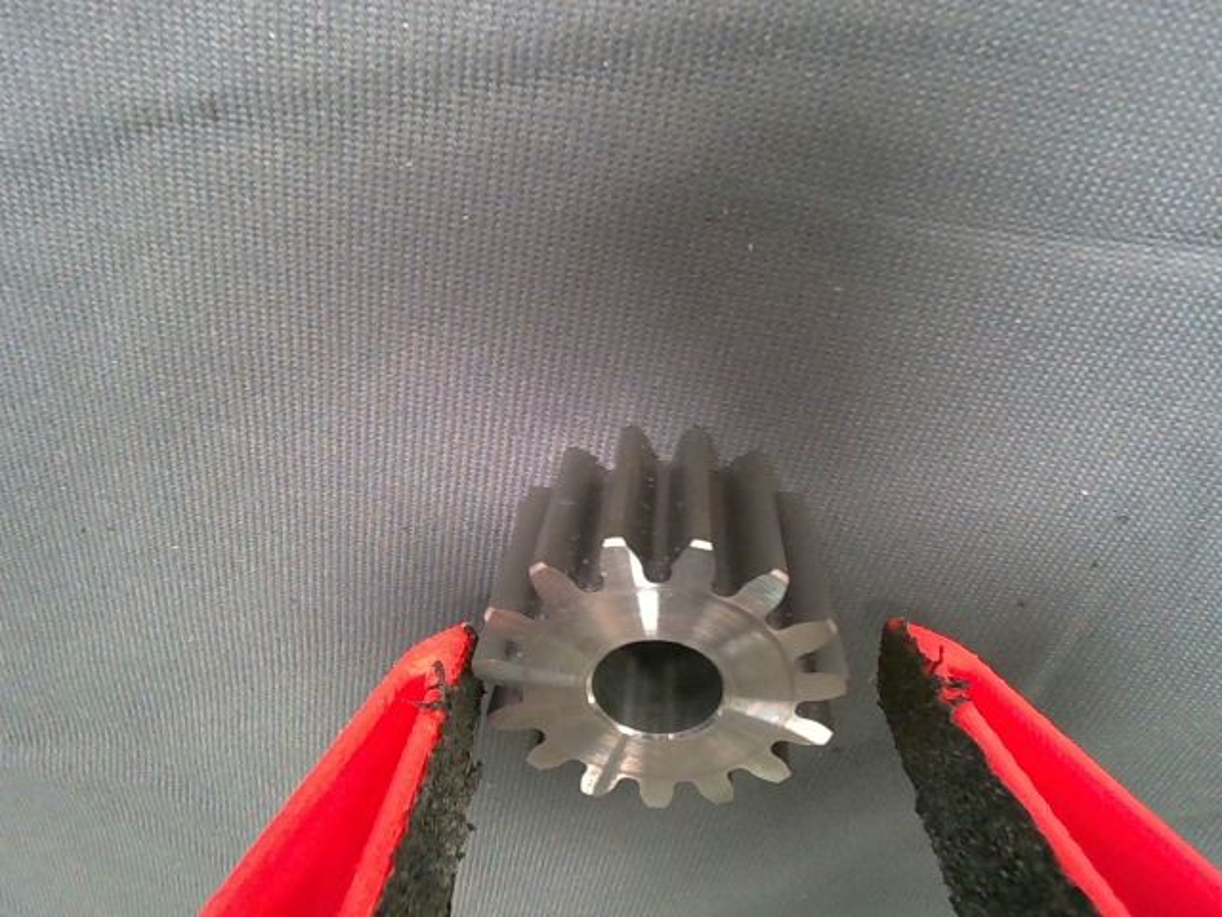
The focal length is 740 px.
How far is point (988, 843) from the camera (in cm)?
7.1
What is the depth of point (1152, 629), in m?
0.102
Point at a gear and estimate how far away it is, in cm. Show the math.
Location: (659, 635)
Edge pixels: (501, 568), (845, 673)
Apparent size = sqrt((845 - 501)^2 + (673 - 568)^2) = 360 px
True size ≈ 3.9 cm
Depth = focal length * true size / apparent size = 740 * 3.9 / 360 = 8.0 cm
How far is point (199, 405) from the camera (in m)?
0.095
